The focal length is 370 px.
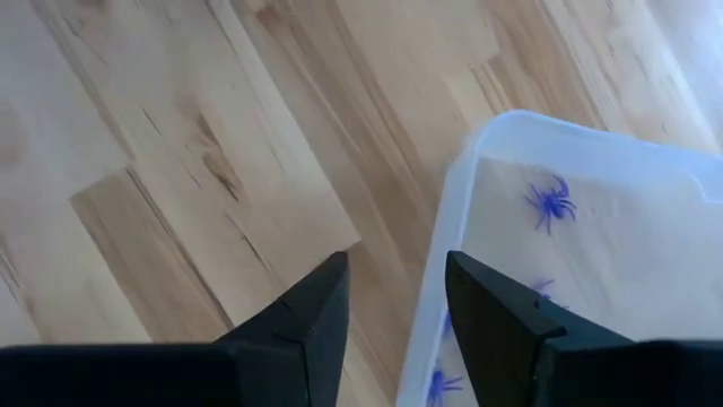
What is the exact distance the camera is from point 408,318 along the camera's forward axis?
0.217 meters

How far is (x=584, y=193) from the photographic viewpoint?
0.726 feet

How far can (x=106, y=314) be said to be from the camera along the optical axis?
8.08 inches

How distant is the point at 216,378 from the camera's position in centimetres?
3.5

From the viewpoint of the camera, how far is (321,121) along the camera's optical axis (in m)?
0.212

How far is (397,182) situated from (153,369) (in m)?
0.187

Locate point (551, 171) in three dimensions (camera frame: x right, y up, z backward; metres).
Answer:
(0.109, 0.019, -0.218)

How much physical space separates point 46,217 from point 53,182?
2.0 centimetres

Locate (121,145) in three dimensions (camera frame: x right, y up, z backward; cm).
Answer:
(-14.0, 3.3, -20.5)

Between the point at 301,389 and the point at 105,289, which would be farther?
the point at 105,289

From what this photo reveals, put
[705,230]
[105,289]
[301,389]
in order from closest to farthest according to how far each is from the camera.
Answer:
[301,389], [105,289], [705,230]

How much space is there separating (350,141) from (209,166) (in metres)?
0.082

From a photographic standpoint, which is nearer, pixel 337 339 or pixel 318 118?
pixel 337 339

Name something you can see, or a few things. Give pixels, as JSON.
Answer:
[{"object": "clear tray", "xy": [475, 169]}]

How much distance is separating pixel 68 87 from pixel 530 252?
0.282 m

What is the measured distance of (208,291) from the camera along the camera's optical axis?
209 mm

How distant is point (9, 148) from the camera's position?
0.201 metres

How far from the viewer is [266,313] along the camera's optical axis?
6.7 centimetres
